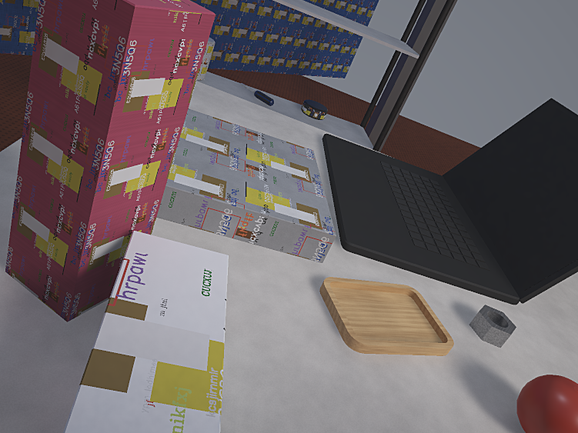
the point at [391, 182] depth estimate: 0.793 m
the box at pixel [99, 134] camera range: 0.286 m
the point at [218, 263] depth: 0.355 m
depth of the point at [387, 234]: 0.634 m
estimated depth of the point at [425, 217]: 0.726 m
the laptop at pixel [478, 208] compared to the tray at pixel [384, 318], nearer: the tray
proximity winner the nut at pixel [491, 329] vs the point at [383, 156]: the nut at pixel [491, 329]
deeper of the point at [210, 196] and the point at [359, 130]: the point at [359, 130]
